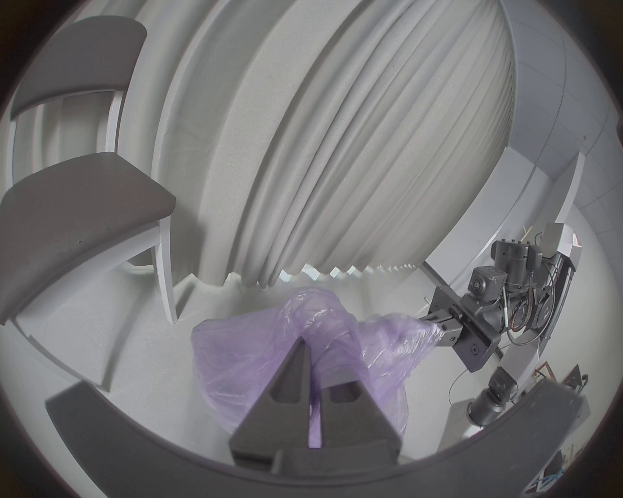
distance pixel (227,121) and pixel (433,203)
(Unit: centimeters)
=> 132.9 centimeters
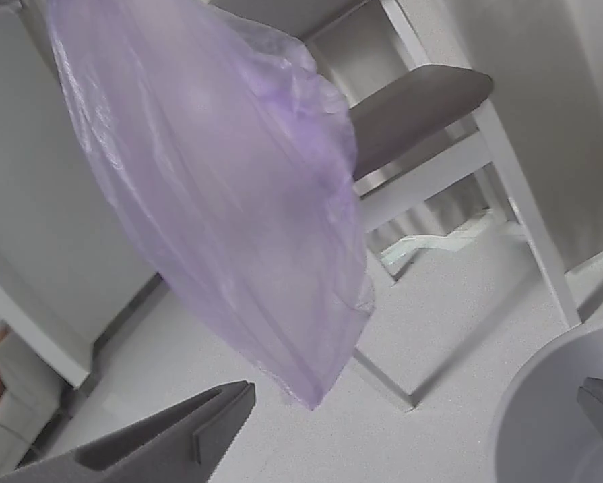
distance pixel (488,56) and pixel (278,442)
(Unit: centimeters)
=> 85.4 centimeters
